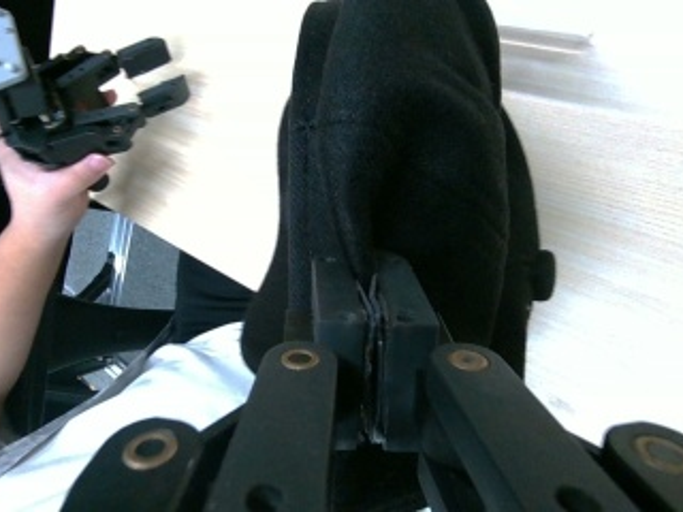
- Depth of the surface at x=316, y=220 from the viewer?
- around 109 millimetres
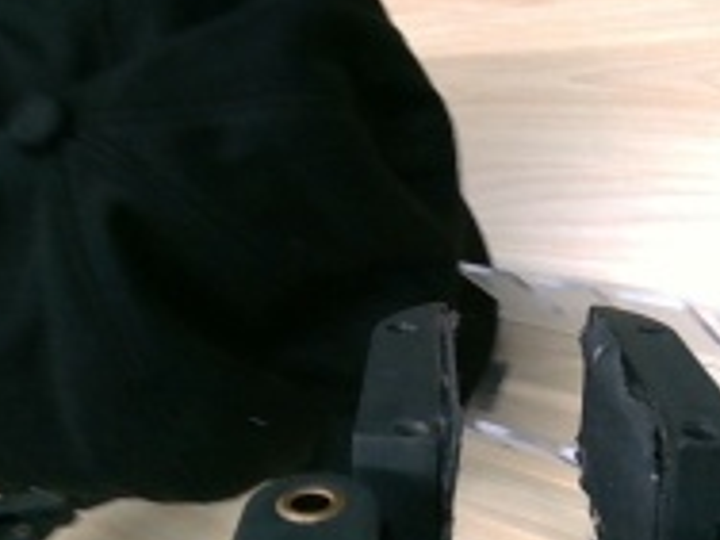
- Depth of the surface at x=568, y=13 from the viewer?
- around 472 millimetres
